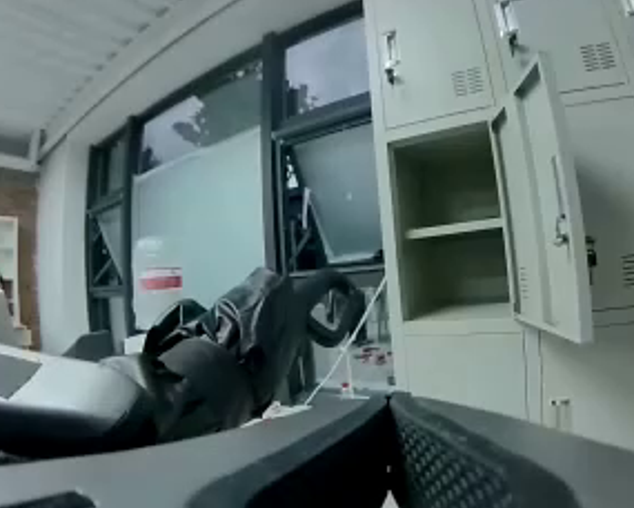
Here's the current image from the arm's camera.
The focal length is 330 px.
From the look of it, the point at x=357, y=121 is 1600 mm from the camera.
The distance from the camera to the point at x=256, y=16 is 1852 mm.
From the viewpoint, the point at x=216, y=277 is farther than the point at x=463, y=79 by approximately 1488 mm.
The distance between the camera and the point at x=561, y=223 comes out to 377 mm.
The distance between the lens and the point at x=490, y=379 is 603 mm.
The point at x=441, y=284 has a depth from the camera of 1043 mm.
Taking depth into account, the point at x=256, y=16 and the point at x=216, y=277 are 1636 mm apart.
